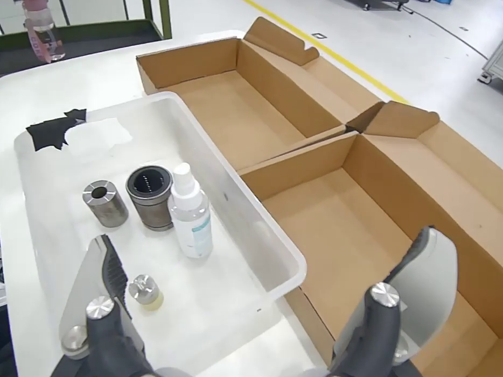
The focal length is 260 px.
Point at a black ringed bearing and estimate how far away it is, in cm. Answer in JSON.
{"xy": [150, 199], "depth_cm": 27.9}
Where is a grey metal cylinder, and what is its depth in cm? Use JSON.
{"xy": [104, 205], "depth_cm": 29.6}
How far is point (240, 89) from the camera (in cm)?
52.0
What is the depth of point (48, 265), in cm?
22.9
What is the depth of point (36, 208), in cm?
25.6
